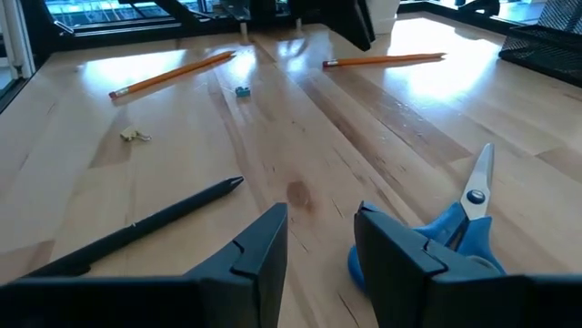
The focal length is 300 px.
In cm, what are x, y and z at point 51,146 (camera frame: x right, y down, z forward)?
(-21.9, -1.8, 26.0)

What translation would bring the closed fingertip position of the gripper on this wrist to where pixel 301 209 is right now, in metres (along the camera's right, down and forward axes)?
(-0.008, 0.010, 0.088)

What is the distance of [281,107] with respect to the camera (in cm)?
31.2

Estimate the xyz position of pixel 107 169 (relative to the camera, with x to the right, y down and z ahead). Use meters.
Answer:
(-0.151, 0.002, 0.233)

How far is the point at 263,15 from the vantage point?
0.55m

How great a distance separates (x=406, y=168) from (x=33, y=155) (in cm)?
31.1

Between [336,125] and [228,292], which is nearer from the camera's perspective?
[228,292]

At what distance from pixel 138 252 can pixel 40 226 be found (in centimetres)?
7.5

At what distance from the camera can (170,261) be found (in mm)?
167

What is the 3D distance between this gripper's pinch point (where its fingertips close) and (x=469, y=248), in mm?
102

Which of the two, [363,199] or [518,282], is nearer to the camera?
[518,282]

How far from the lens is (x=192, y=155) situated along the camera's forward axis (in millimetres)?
247

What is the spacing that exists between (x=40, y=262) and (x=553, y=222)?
310mm

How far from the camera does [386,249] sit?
0.08 meters

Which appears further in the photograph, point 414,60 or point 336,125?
point 414,60

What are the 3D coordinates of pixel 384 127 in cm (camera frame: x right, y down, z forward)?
(8.2, -3.7, 28.0)

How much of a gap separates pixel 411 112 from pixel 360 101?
0.178 feet

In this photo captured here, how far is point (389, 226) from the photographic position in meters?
0.08

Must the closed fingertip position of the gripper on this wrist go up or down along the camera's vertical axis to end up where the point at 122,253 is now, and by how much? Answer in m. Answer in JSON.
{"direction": "down", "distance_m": 0.032}

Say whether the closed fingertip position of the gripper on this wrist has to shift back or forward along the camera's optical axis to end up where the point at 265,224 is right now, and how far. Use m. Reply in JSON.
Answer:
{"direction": "back", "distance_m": 0.026}

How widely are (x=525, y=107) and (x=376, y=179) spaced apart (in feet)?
0.70

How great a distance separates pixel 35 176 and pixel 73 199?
52mm

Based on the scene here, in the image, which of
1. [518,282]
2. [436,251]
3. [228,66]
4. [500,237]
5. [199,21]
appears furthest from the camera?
[199,21]

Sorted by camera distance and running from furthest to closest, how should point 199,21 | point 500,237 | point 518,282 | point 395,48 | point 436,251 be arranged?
1. point 199,21
2. point 395,48
3. point 500,237
4. point 436,251
5. point 518,282

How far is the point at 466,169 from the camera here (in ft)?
0.75

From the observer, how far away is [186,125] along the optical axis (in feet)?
0.93

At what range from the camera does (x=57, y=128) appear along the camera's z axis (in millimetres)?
283
